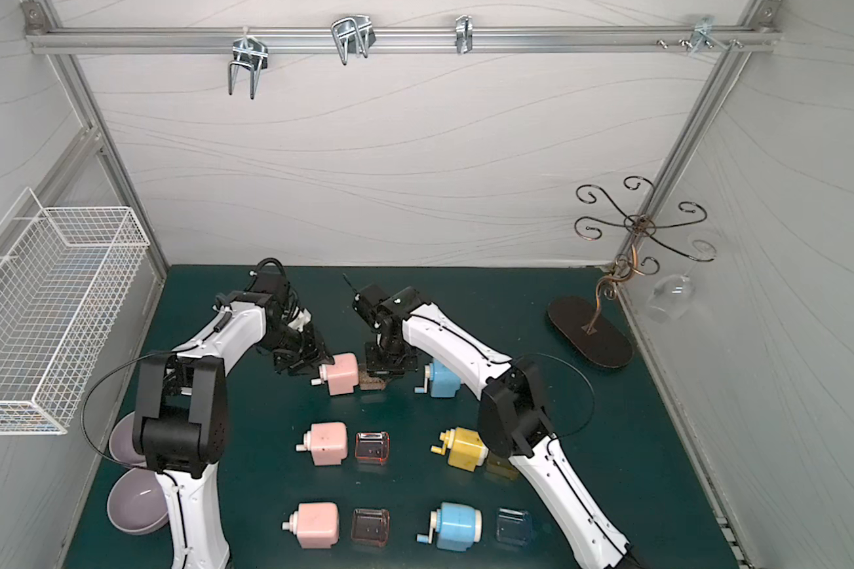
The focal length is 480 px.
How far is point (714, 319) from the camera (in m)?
0.936
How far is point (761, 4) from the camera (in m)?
0.784
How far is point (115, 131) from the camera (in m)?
0.971
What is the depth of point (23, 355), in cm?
68.5
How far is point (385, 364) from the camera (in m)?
0.907
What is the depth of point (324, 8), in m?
0.805
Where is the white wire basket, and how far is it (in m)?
(16, 334), 0.706 m
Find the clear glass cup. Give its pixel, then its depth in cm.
(669, 296), 89.5 cm
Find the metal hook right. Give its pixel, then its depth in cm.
(702, 34), 78.0 cm
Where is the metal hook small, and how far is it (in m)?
(464, 40), 0.796 m
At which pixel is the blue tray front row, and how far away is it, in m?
(512, 526), 0.838 m
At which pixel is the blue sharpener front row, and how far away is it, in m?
(455, 526), 0.759 m
